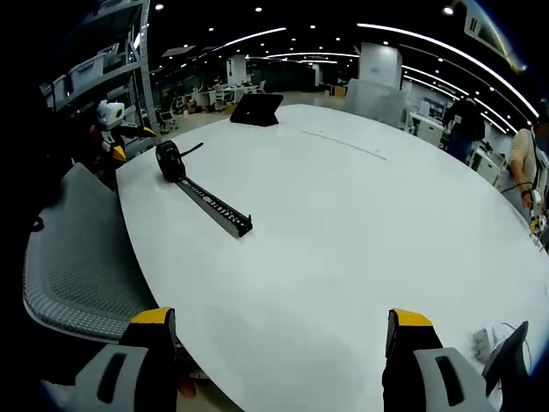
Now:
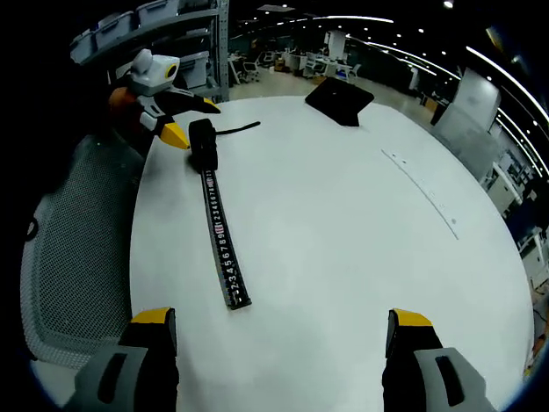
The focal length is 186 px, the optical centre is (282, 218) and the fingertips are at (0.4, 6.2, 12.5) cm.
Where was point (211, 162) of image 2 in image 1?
[180, 172]
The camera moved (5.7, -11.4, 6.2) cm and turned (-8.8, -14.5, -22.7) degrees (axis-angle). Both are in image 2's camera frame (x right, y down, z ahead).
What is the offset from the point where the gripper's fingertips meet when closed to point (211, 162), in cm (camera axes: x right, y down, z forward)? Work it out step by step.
In image 1: (180, 172)
Lens distortion: too large to triangulate
Depth by eye ≈ 30.0 cm
Right of the camera ≈ -12.5 cm
Down from the camera ≈ -9.8 cm
From the fingertips = (right, down, depth) - fingertips = (-12.5, -9.8, 30.0) - (0.4, 6.2, 12.5) = (-12.9, -16.0, 17.5) cm
Would the fingertips close on that exact spot? no
